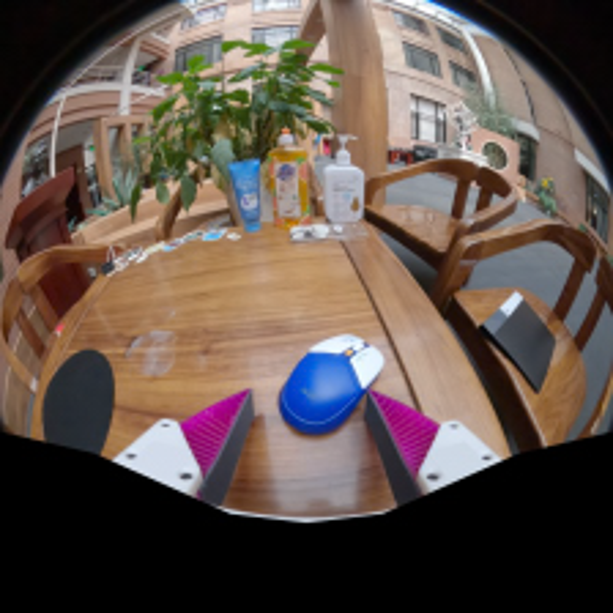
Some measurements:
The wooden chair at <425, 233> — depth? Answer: 849 mm
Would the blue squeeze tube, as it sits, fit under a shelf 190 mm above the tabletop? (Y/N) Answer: Y
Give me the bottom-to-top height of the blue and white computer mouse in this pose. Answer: 40 mm
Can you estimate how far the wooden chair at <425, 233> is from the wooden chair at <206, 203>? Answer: 1382 mm
